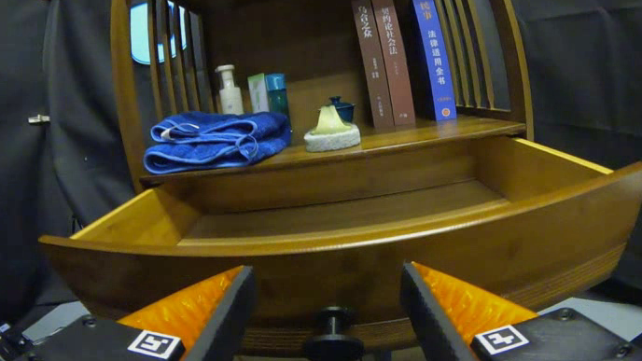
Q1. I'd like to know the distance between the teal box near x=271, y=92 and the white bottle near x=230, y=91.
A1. Approximately 8.4 centimetres

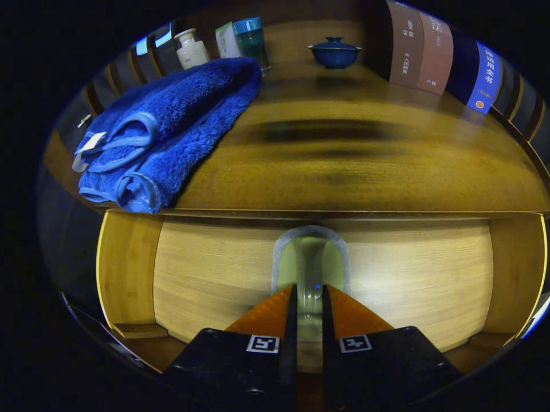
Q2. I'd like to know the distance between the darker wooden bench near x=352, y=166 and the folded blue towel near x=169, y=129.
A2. Approximately 10.9 centimetres

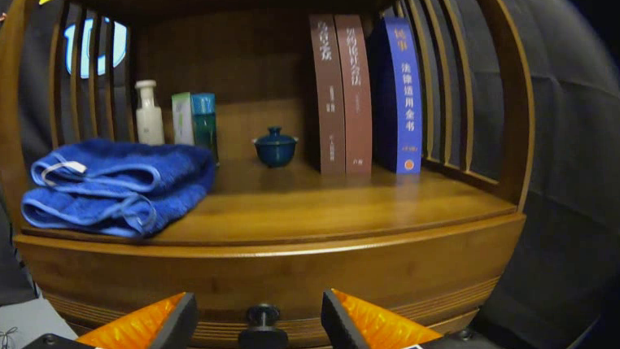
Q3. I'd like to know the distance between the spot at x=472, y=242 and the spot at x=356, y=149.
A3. Approximately 22.0 centimetres

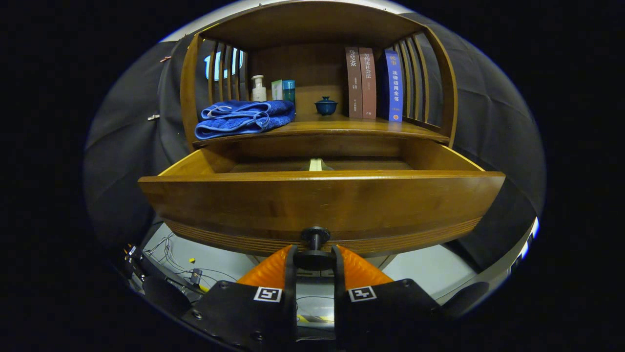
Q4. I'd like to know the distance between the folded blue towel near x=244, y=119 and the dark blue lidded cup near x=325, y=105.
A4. Approximately 26.7 centimetres

